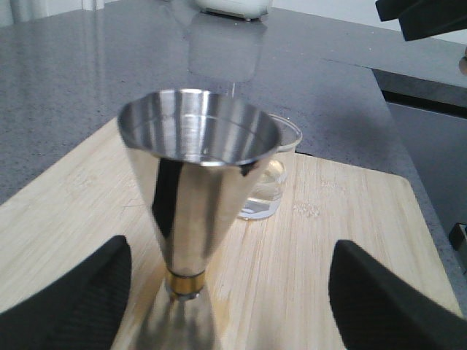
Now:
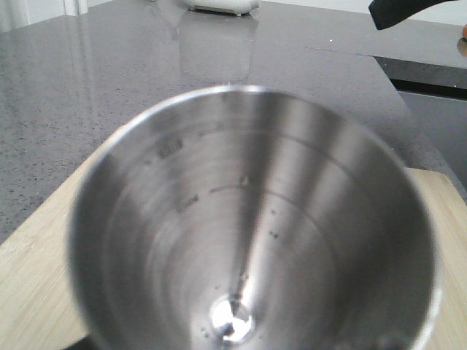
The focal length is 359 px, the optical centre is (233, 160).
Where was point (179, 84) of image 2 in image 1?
[180, 81]
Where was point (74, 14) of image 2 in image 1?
[91, 8]
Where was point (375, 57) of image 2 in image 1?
[372, 70]
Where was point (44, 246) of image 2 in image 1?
[40, 207]
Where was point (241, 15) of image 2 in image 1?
[251, 20]
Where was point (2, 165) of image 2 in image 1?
[11, 140]
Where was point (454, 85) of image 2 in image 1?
[449, 102]
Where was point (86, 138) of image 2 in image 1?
[87, 123]
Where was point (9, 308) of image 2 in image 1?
[5, 251]
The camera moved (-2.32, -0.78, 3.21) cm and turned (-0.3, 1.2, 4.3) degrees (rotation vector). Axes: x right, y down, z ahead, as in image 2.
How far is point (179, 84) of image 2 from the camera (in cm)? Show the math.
Match in image 1: (180, 81)
Lens distortion: small
With the camera's turn undone = (180, 81) rotated by (0.3, -1.2, -4.3) degrees = (166, 83)
Parallax in x = 166 - 179 = -13 px
Pixels from centre = 166 - 233 = -67 px
Depth = (focal length × move right - pixels from centre × move ahead) / parallax = (359 × (-2.32) - (-67) × 3.21) / (-13) = (-832.88 - (-215.07)) / (-13) = -617.81 / (-13) = 47.5 cm
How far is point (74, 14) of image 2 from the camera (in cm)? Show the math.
Match in image 1: (91, 8)
Lens distortion: small
With the camera's turn undone = (91, 8) rotated by (0.3, -1.2, -4.3) degrees = (71, 16)
Parallax in x = 71 - 74 = -3 px, too small to triangulate
Depth ≈ 75.4 cm
